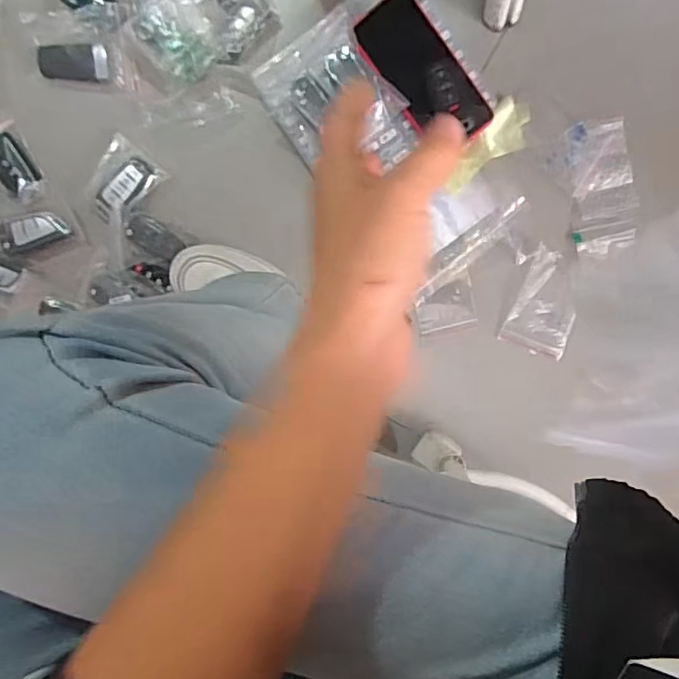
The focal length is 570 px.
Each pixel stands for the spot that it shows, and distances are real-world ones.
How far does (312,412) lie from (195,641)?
0.264 ft

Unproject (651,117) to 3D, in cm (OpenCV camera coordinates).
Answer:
(45.3, -30.9, 82.2)

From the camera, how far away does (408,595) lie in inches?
9.65

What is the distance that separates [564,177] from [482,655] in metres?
0.552

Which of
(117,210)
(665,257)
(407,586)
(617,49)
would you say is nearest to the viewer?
(407,586)

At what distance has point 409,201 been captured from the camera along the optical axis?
207mm

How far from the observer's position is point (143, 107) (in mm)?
684

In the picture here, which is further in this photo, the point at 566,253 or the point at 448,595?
the point at 566,253

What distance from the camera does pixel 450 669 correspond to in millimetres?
250

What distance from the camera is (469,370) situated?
65.0 cm

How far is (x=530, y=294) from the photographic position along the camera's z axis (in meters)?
0.648

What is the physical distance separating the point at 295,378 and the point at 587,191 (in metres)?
0.575

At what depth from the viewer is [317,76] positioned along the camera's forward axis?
2.101 ft

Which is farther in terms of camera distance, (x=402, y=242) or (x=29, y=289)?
(x=29, y=289)

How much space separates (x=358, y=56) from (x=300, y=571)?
572 millimetres

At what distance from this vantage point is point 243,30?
0.677 metres

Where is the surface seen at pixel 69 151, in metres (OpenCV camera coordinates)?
(-0.278, -0.187, 0.692)

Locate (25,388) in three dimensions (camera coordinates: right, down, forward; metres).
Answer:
(-0.113, 0.022, 0.226)

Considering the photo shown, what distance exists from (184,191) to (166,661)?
22.93 inches

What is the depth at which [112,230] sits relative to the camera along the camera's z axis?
678 millimetres

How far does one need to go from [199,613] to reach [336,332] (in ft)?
0.329

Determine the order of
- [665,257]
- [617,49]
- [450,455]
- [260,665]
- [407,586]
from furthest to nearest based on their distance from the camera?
[617,49] → [450,455] → [665,257] → [407,586] → [260,665]

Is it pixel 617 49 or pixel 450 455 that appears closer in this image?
pixel 450 455
